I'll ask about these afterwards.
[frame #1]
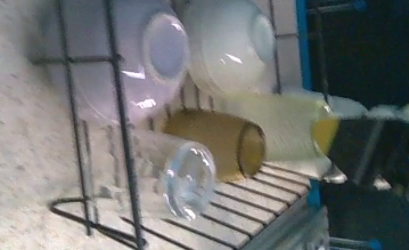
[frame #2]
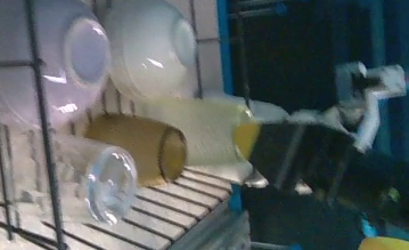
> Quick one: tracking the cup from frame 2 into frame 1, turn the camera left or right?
Right.
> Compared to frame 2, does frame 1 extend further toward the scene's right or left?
Left.
